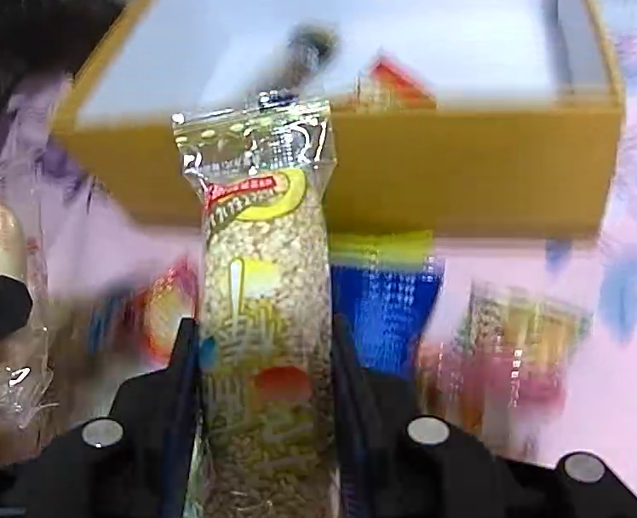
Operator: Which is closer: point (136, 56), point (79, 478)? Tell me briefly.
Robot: Going with point (79, 478).
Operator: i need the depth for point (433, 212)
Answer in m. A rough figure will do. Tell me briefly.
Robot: Roughly 0.28 m.
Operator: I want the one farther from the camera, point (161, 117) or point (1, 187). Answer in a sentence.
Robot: Point (1, 187) is the more distant one.
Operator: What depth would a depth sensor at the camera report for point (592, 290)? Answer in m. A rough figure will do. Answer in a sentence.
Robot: I'd estimate 0.27 m.
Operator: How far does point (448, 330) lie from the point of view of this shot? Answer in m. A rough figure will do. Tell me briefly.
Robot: Maybe 0.28 m.
